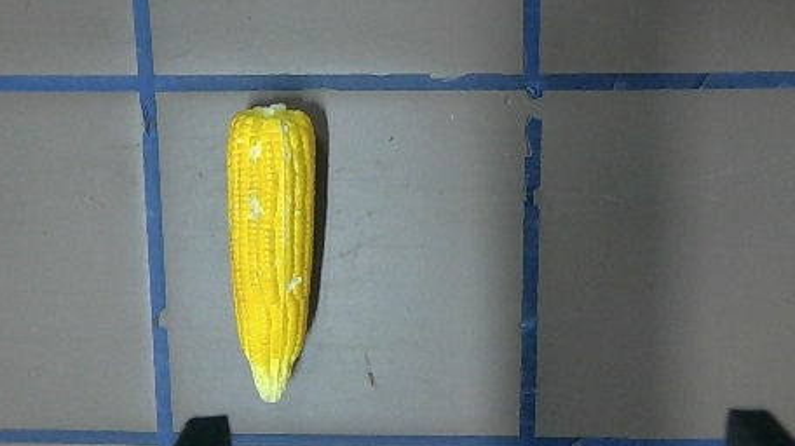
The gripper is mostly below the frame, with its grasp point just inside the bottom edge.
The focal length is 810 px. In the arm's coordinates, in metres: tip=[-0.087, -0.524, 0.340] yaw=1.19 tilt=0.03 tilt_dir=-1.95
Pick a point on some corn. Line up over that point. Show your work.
Corn: at (271, 152)
Where the gripper would land: (448, 170)
Offset right in the picture ≈ -0.103 m
Offset up in the picture ≈ 0.019 m
Picture right, in the arm's axes = (cos(yaw), sin(yaw)) = (cos(1.19), sin(1.19)) = (0.372, 0.928)
Picture up, in the arm's axes = (-sin(yaw), cos(yaw)) = (-0.928, 0.372)
Move = offset right × picture right + offset up × picture up = -0.103 × (0.372, 0.928) + 0.019 × (-0.928, 0.372) = (-0.056, -0.089) m
Goal = tip + move = (-0.087, -0.524) + (-0.056, -0.089) = (-0.143, -0.613) m
Length of the move = √((-0.056)² + (-0.089)²) = 0.105 m
Lined up before moving (within 0.02 m)? 0.105 ≥ 0.02, so no
